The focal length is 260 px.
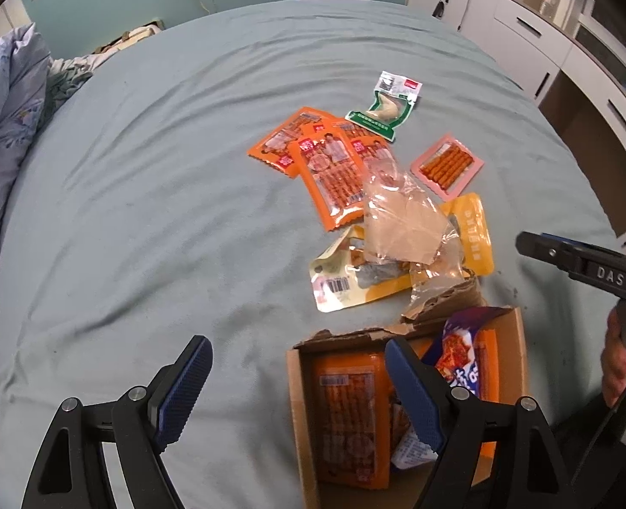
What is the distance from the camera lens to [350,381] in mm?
146

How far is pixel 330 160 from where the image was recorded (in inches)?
9.56

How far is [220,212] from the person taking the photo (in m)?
0.232

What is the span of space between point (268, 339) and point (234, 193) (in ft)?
0.454

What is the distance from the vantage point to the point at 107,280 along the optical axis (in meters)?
0.203

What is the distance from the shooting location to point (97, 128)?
0.305 metres

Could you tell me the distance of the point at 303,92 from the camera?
1.001ft

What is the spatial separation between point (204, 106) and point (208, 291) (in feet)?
0.851

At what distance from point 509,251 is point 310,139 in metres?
0.244

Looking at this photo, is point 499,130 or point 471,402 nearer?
point 471,402

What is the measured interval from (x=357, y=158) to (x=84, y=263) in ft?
1.017

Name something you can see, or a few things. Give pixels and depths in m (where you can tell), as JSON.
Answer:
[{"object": "purple packet", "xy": [458, 352], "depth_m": 0.142}, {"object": "orange packet", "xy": [349, 421]}, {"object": "cardboard box", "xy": [409, 424]}]

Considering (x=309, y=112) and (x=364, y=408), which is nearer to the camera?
(x=364, y=408)

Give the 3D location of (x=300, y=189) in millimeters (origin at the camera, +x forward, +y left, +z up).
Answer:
(242, 12, 60)

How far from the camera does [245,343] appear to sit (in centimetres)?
18.9

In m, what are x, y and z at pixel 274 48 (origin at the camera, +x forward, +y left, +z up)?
(0.363, 0.062, 0.368)

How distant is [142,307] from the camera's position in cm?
19.5

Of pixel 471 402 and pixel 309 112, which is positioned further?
pixel 309 112
